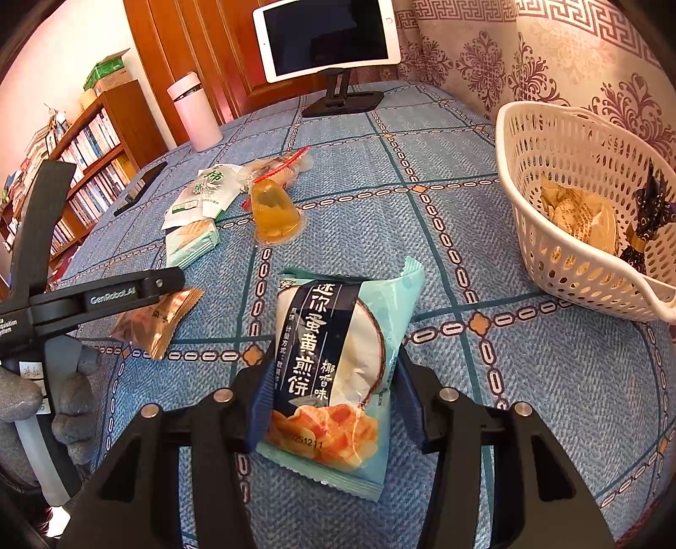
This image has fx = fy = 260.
The distance from the camera to the point at (365,188) exceeds that to the point at (344,370) by 121 mm.
The depth of the point at (194,137) is 401 mm.
From where the picture was taken, the point at (298,65) is about 331 mm away.
Measured from the camera, the point at (330,205) is 208 mm away.
The range from the camera to the point at (193,252) is 197 mm.
